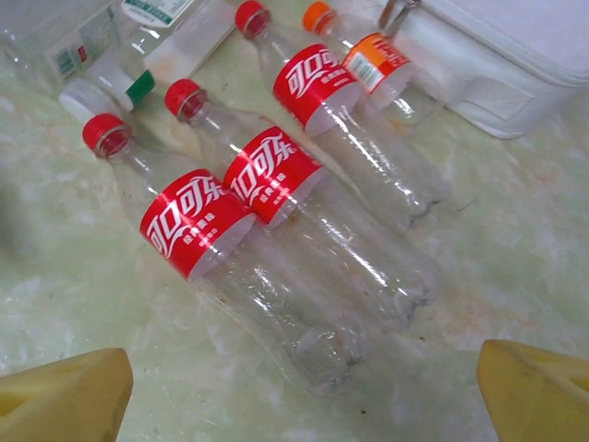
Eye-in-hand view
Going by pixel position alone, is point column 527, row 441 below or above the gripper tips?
below
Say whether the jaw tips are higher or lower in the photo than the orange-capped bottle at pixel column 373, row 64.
lower
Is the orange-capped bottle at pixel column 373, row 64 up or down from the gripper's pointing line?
up
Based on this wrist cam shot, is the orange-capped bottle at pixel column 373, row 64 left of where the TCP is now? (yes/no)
no
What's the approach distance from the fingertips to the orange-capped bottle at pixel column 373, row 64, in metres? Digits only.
0.260
